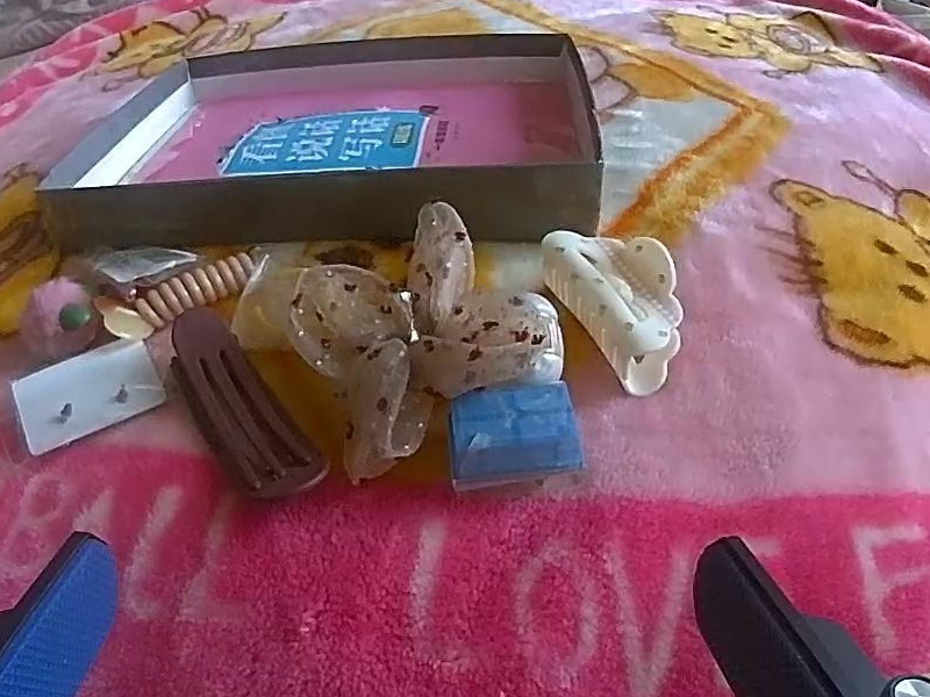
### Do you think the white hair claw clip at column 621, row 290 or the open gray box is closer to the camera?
the white hair claw clip

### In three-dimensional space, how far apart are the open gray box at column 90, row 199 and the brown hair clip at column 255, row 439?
18 cm

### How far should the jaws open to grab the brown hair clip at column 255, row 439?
3 cm

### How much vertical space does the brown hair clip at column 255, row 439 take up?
2 cm

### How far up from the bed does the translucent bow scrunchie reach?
4 cm

